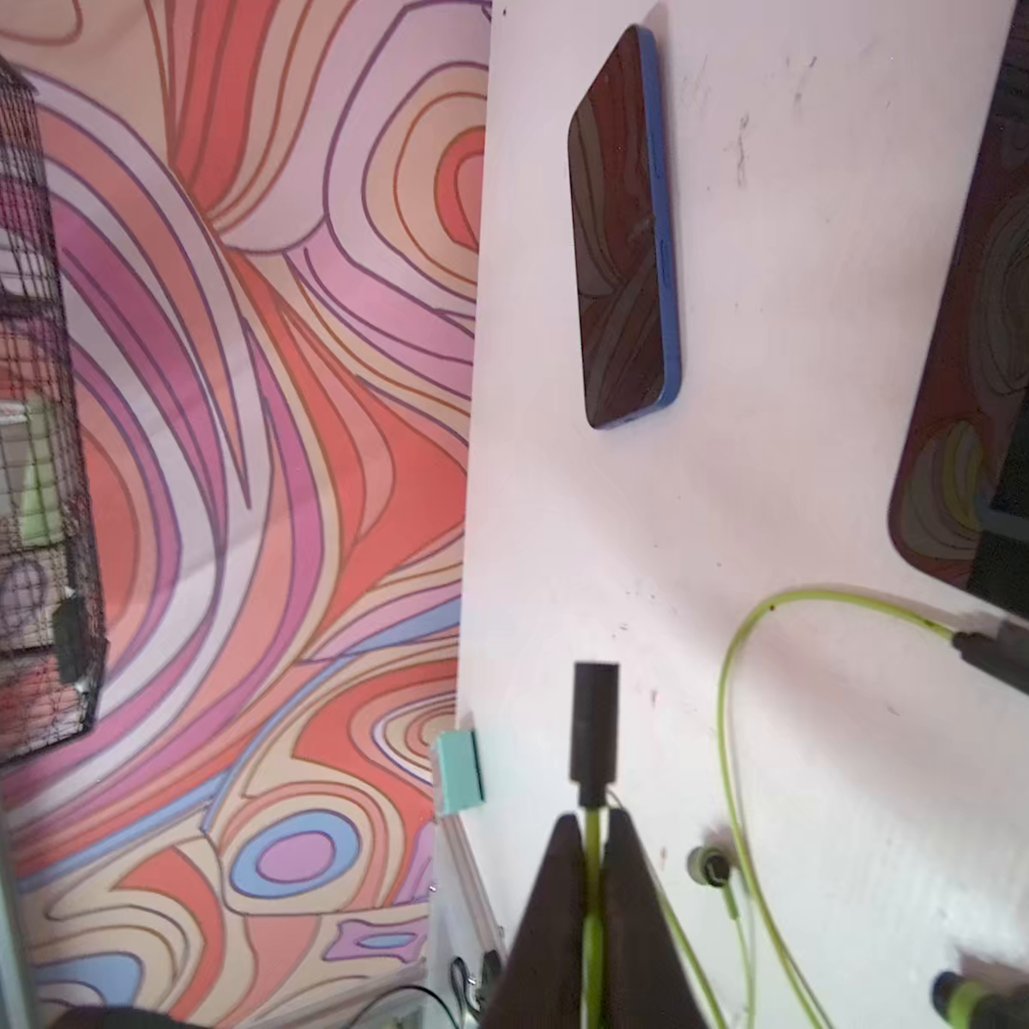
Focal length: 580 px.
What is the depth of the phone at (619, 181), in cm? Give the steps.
Physical size ≈ 15.4 cm
Opposite edges: (611, 53), (634, 416)
Size in pixels = √((634 - 611)² + (416 - 53)²) = 364 px
Distance = focal length × physical size / size in pixels = 580 × 15.4 / 364 = 24.5 cm
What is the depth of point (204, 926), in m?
0.57
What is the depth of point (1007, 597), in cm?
12.6
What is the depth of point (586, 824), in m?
0.09
